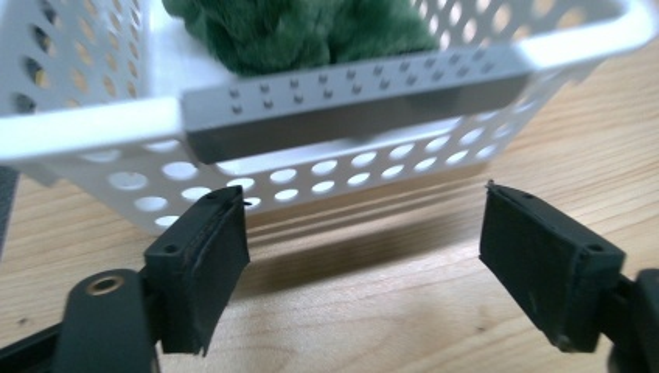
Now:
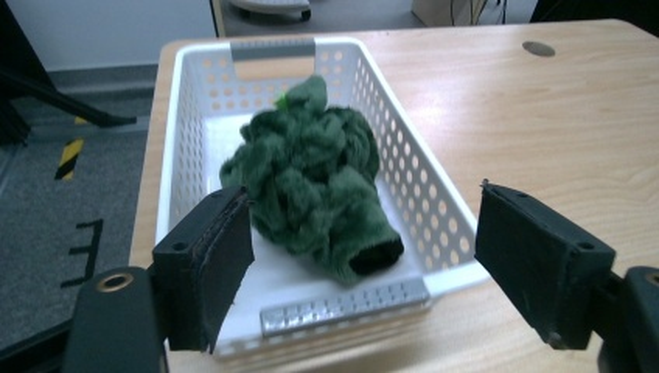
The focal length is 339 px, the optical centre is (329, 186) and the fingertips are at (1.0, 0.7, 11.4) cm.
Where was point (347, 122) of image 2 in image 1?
out of view
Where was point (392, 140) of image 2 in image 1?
out of view
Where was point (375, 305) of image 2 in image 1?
[424, 85]
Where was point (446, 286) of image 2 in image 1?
[570, 55]
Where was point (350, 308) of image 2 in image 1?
[374, 91]
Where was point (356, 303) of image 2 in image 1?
[387, 81]
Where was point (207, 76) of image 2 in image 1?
out of view
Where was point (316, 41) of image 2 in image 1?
out of view
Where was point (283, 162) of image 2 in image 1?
out of view
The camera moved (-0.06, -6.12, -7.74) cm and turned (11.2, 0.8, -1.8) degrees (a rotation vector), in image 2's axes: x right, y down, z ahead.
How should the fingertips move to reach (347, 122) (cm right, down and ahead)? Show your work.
In image 1: out of view, so can't triangulate
Depth ≈ 25.6 cm
Right of the camera = (x − centre x) × depth / focal length = (347 − 329) × 25.6 / 339 = 1.4 cm
Down from the camera = (y − centre y) × depth / focal length = (122 − 186) × 25.6 / 339 = -4.8 cm
From the fingertips = (right, down, depth) − fingertips = (1.4, -4.8, 25.6) − (1.0, 0.7, 11.4) = (0.4, -5.5, 14.2) cm
Between the fingers? no
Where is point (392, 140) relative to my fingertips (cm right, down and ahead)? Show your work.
In image 1: out of view, so can't triangulate
Depth ≈ 27.4 cm
Right of the camera = (x − centre x) × depth / focal length = (392 − 329) × 27.4 / 339 = 5.1 cm
Down from the camera = (y − centre y) × depth / focal length = (140 − 186) × 27.4 / 339 = -3.7 cm
From the fingertips = (right, down, depth) − fingertips = (5.1, -3.7, 27.4) − (1.0, 0.7, 11.4) = (4.1, -4.4, 16.0) cm
Between the fingers? no
